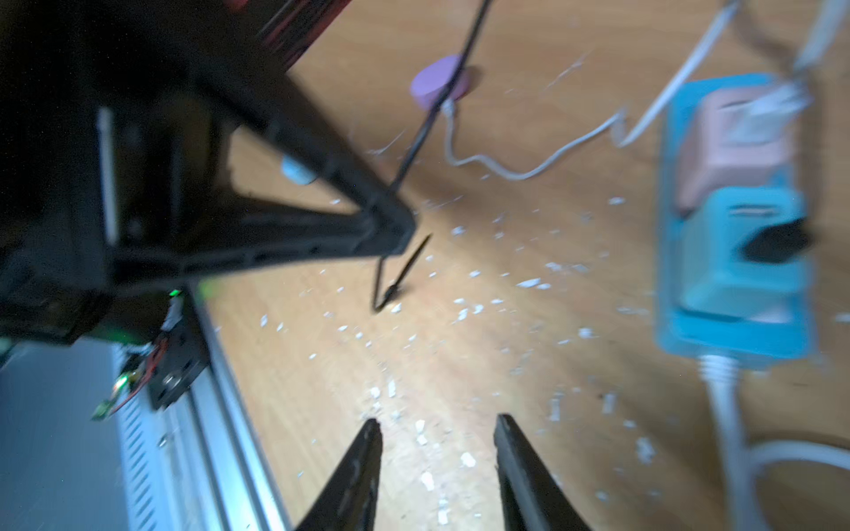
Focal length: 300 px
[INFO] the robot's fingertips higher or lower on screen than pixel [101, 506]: Higher
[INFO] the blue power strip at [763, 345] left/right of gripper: Right
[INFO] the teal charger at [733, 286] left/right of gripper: Right
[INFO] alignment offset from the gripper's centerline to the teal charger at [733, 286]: Right by 11.5 centimetres and up by 3.0 centimetres
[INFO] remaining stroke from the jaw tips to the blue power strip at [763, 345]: 4.1 centimetres
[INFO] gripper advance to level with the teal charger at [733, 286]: 3.6 centimetres
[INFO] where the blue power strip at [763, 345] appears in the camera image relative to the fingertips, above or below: Above
